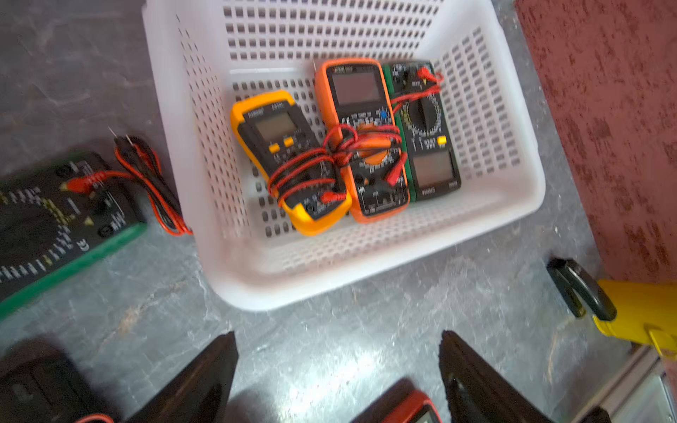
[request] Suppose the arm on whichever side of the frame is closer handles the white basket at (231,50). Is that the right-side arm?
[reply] no
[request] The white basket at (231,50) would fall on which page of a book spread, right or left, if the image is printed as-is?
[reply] left
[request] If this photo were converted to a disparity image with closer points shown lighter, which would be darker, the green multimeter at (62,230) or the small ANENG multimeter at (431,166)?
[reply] the small ANENG multimeter
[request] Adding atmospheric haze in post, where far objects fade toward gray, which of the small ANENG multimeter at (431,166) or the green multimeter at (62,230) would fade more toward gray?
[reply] the small ANENG multimeter
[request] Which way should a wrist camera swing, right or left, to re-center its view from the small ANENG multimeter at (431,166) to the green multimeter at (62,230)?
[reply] left
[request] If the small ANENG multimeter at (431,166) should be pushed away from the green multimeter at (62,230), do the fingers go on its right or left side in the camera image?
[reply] left
